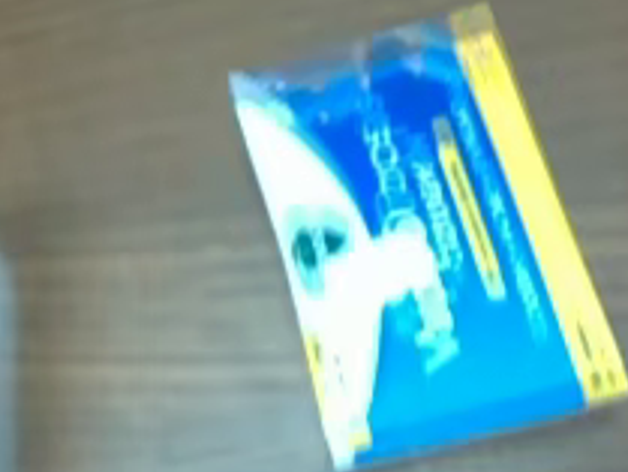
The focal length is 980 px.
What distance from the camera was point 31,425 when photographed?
0.304 m

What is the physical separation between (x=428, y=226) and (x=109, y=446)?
118 millimetres

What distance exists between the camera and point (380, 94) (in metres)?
0.301

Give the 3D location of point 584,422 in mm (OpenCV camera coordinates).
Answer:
(76, 53, 296)

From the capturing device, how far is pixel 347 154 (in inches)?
11.61

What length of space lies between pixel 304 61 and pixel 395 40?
0.102ft

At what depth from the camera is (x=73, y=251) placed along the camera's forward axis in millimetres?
322

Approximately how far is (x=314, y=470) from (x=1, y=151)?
0.154 metres

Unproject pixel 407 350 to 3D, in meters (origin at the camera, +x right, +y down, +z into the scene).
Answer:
(0.024, 0.031, 0.275)

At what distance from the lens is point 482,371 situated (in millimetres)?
273

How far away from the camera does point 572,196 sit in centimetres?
31.7

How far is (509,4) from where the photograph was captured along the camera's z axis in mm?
339

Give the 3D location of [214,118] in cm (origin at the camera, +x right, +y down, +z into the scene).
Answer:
(-3.5, -4.0, 33.3)

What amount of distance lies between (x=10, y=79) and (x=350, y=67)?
0.401 feet

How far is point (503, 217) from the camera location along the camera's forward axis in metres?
0.286

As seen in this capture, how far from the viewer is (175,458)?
299 mm
